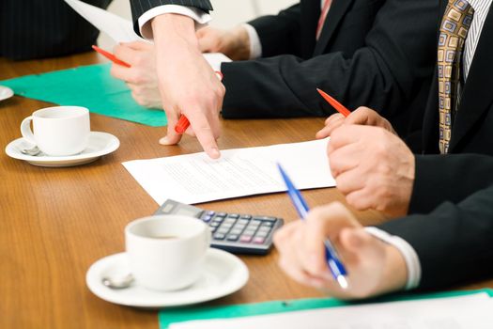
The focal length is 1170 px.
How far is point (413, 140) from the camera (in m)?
1.887
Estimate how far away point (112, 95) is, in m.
1.987
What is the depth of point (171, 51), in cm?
163.2
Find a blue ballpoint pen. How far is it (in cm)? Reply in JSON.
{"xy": [329, 245], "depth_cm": 104.0}
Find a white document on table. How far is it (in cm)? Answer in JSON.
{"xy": [234, 172], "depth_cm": 148.2}
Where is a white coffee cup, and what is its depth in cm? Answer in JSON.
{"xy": [166, 251], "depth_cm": 106.7}
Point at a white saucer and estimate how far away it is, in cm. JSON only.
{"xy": [200, 291], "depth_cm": 110.0}
